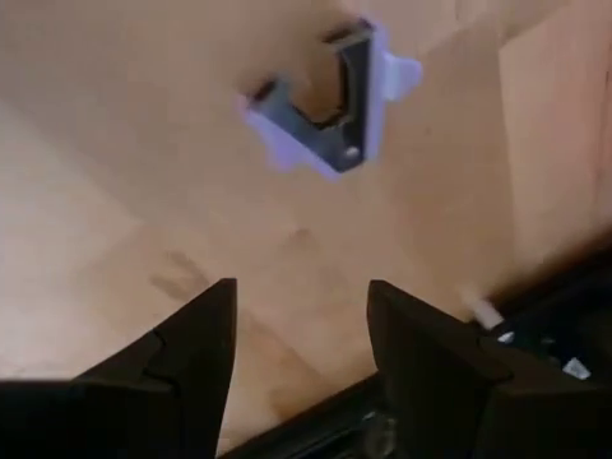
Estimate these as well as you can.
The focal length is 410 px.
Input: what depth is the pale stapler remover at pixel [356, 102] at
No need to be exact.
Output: 13 centimeters
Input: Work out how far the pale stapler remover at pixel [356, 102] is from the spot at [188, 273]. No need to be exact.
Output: 10 centimeters
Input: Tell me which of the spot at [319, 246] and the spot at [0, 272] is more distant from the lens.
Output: the spot at [319, 246]
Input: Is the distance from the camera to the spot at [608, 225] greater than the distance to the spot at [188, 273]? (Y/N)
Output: Y
